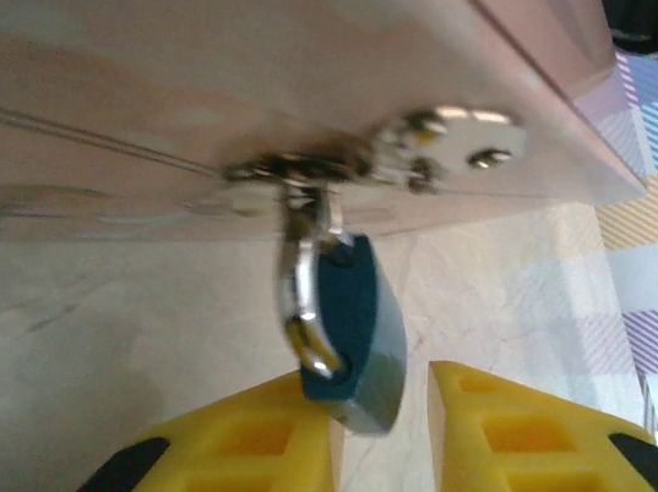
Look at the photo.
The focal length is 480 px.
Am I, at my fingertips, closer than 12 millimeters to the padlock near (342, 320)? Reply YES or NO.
NO
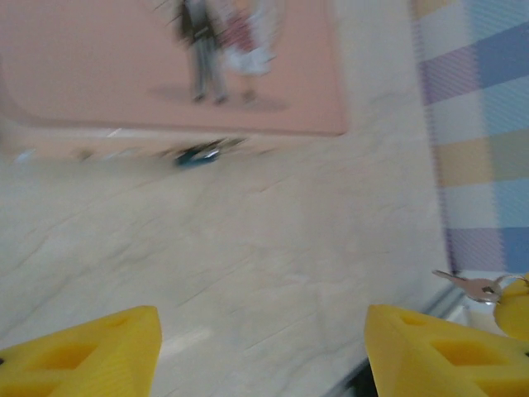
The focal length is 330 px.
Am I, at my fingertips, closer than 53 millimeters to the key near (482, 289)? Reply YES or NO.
NO
